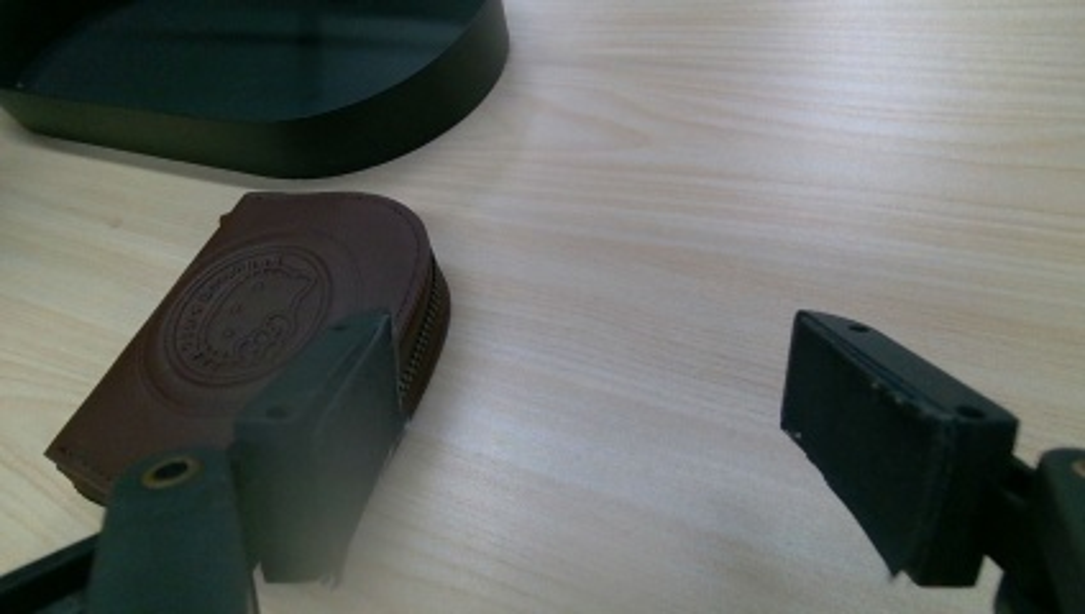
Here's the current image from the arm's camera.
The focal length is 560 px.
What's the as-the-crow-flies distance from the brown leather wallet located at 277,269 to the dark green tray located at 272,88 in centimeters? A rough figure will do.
15 cm
